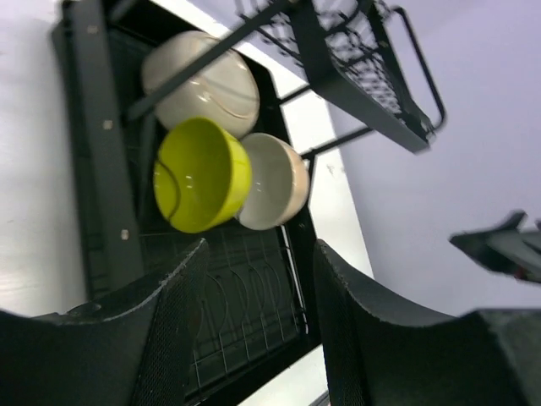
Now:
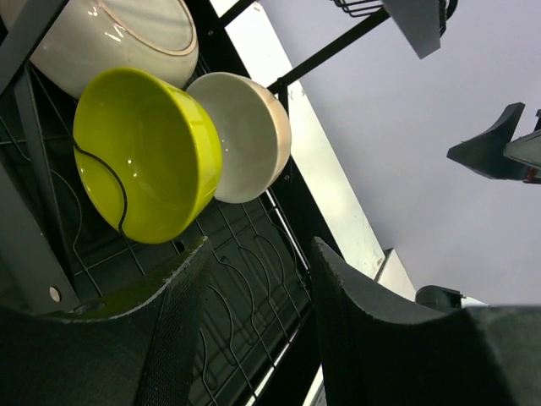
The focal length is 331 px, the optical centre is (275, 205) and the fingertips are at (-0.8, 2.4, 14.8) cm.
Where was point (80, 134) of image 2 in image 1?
[163, 152]
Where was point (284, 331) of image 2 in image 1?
[267, 350]
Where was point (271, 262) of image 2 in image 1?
[272, 290]
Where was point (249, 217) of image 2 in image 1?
[264, 250]
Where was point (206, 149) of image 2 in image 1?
[241, 181]
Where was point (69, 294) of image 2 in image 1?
[135, 238]
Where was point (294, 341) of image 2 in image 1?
[272, 359]
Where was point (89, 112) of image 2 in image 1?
[173, 139]
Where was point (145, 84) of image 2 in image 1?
[213, 130]
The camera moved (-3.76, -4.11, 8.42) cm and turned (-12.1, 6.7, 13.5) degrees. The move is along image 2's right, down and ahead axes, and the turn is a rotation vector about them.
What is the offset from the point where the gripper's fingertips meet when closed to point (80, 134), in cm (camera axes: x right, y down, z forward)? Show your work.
In image 1: (163, 152)
Lens distortion: small, but the point shifts too little to triangulate reliably
Depth ~ 22.8 cm
Right of the camera ~ -13.6 cm
Down from the camera ~ -4.9 cm
From the fingertips = (right, down, depth) - fingertips = (-13.6, -4.9, 22.8) - (-0.8, 2.4, 14.8) = (-12.8, -7.3, 8.0) cm
Would the fingertips close on that exact spot? no
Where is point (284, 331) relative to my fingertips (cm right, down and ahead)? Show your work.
In image 1: (267, 350)
Lens distortion: small
Without the rotation = (267, 350) rotated by (12.1, -6.7, -13.5) degrees = (254, 276)
Shift in y = 276 - 331 = -55 px
Pixels from centre = 276 - 205 = 71 px
Depth = (focal length * move down - pixels from centre * move ahead) / shift = (331 * (-4.11) - 71 * 8.42) / (-55) = (-1360.41 - 597.82) / (-55) = -1958.23 / (-55) = 35.6 cm
Right of the camera ~ 0.9 cm
Down from the camera ~ 13.7 cm
From the fingertips = (right, down, depth) - fingertips = (0.9, 13.7, 35.6) - (-0.8, 2.4, 14.8) = (1.7, 11.3, 20.8) cm
Would the fingertips close on that exact spot? no
